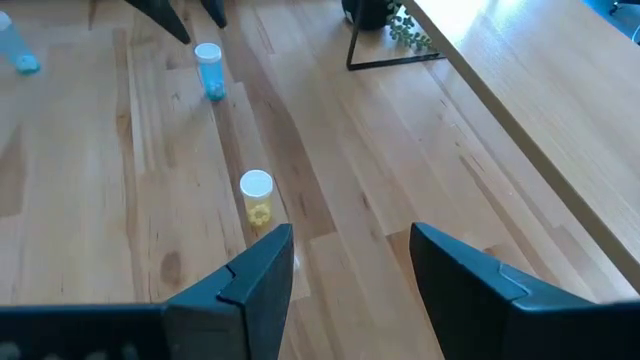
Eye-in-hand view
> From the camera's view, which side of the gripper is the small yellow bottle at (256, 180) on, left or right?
Left
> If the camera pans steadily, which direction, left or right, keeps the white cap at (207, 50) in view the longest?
Left
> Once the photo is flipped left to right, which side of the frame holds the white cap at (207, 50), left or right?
Right
